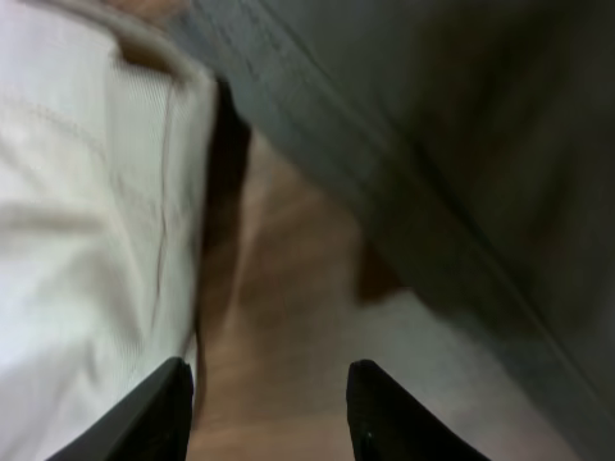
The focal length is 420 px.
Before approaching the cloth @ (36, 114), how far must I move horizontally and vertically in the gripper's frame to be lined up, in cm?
To line the gripper up with the cloth @ (36, 114) in its own frame, it should move 6.7 cm left and 5.2 cm up.
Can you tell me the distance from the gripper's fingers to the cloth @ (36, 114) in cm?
The cloth @ (36, 114) is located 9.7 cm from the end effector's fingertips.
